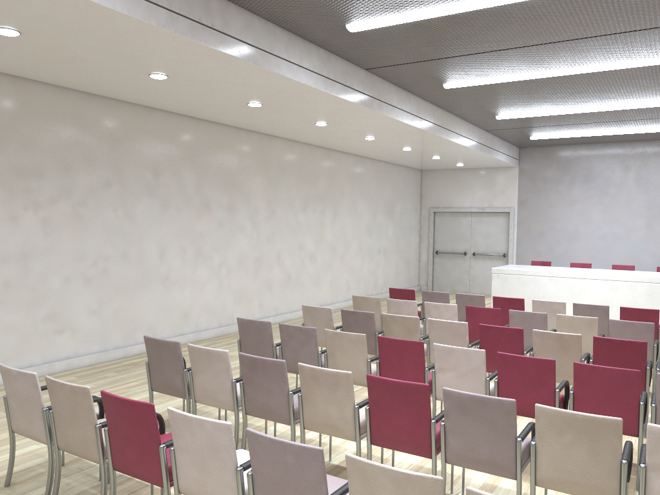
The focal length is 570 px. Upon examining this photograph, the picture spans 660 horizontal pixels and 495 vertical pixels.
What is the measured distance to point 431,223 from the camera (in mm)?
16431

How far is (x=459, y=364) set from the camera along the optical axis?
4768mm

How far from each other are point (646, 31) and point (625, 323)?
315 centimetres

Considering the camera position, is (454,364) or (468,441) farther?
(454,364)

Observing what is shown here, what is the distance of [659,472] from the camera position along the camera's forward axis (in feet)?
9.75

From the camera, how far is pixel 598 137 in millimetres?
13207

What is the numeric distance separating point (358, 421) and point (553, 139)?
11.6 m

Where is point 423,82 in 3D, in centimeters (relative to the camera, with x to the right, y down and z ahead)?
(137, -244, 841)

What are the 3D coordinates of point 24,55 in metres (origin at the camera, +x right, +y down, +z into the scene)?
(-3.01, -1.90, 5.64)

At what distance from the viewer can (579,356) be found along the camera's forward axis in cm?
546

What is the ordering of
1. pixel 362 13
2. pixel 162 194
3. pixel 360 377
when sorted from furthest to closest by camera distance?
1. pixel 162 194
2. pixel 362 13
3. pixel 360 377

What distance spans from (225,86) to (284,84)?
2.37 feet

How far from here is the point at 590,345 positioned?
655 cm

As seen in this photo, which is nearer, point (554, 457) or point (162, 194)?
point (554, 457)

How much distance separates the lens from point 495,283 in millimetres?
11841

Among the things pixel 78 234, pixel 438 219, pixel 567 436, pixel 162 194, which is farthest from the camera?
pixel 438 219

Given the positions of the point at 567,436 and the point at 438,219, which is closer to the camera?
the point at 567,436

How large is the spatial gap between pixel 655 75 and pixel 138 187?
731 cm

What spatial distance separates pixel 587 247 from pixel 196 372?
12282 mm

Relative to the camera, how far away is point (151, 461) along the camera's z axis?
3220mm

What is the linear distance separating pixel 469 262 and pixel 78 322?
1124 cm

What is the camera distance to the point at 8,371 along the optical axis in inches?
151

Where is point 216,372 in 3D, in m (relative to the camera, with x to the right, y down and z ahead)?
(-0.90, 0.99, 4.55)
